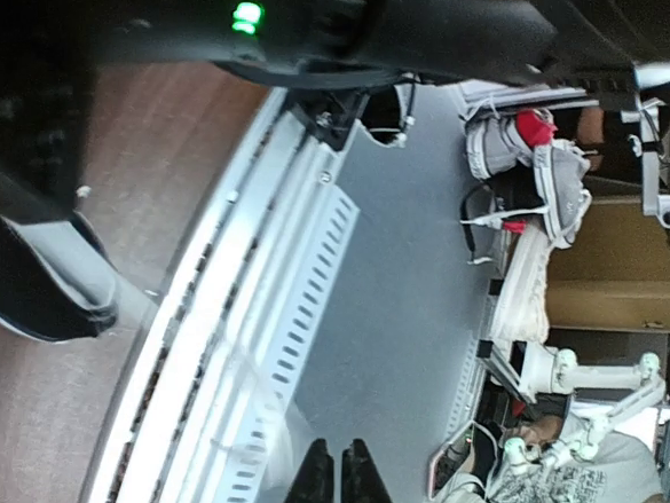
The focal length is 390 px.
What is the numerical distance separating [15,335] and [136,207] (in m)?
0.097

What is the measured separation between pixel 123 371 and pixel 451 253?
0.421m

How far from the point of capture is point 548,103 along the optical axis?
19.52 inches

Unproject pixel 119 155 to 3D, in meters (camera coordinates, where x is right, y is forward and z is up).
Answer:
(-0.120, 0.188, 0.054)

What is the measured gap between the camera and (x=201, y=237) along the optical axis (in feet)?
0.752

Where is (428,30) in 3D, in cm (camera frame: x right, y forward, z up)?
(1.6, 5.6, 3.7)

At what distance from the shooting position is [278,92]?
274 mm

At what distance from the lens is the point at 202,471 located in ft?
0.712

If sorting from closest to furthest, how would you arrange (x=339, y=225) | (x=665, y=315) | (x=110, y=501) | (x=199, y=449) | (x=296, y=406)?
1. (x=110, y=501)
2. (x=199, y=449)
3. (x=296, y=406)
4. (x=339, y=225)
5. (x=665, y=315)

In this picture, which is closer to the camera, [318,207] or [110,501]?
[110,501]

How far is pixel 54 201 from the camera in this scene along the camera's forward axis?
0.189ft

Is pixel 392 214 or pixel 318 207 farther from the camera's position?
pixel 392 214

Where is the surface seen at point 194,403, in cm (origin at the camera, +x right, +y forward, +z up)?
(-8.9, 21.9, -9.6)

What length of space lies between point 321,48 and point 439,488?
590mm

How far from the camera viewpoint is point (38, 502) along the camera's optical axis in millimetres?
136

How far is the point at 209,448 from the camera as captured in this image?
22.3cm

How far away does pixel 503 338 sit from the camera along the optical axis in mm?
512

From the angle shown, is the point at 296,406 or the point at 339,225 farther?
the point at 339,225

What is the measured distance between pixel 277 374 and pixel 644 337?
3043mm

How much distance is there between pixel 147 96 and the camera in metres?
0.198

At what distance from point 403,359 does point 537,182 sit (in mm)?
291

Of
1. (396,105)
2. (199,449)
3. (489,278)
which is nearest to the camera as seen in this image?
(199,449)

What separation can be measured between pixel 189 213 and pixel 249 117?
8.3 centimetres
